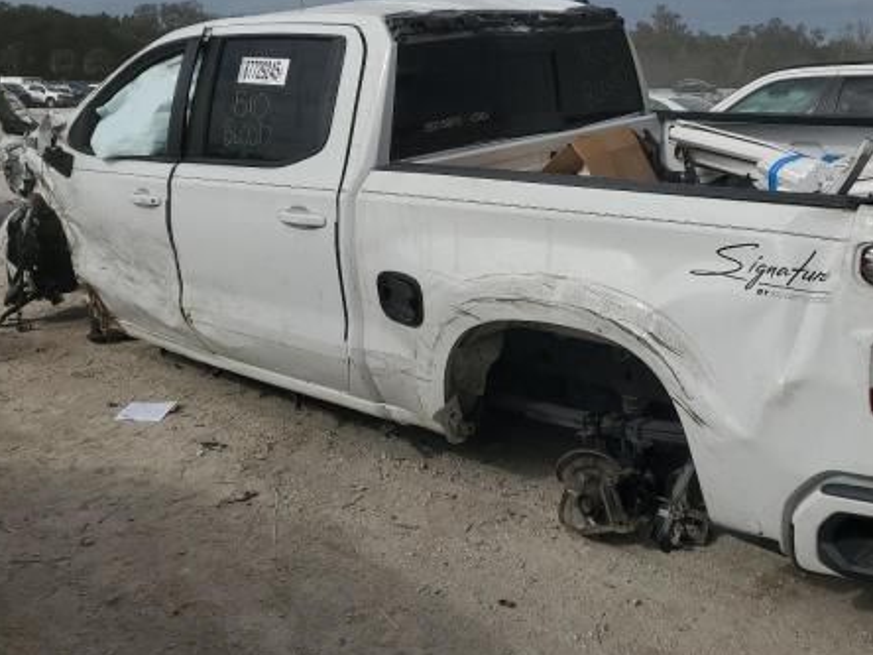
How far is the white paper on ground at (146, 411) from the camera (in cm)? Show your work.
Edge pixels: (117, 412), (175, 411)
Physical size ≈ 28.8 cm
Size in pixels = √((175 - 117)² + (412 - 411)²) = 58 px
Focal length ≈ 1010 px
Distance from the camera = focal length · physical size / size in pixels = 1010 · 28.8 / 58 = 501.5 cm
